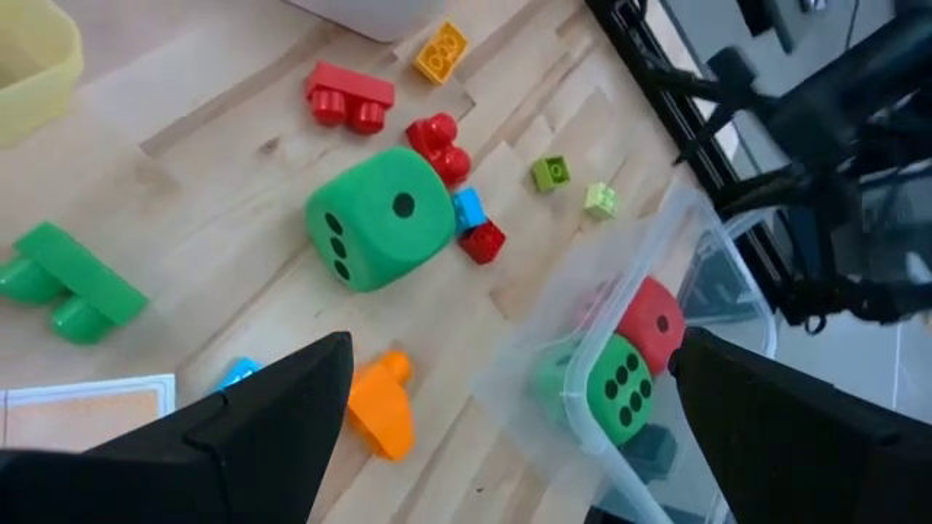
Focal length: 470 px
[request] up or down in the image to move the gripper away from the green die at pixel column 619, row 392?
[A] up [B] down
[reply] A
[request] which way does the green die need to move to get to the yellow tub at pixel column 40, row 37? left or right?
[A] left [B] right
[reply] A
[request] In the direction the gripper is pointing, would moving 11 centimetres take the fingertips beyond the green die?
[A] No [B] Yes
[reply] A
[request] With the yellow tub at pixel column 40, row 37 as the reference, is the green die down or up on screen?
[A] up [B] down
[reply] B
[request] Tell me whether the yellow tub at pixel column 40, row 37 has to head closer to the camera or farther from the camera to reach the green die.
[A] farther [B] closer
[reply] A
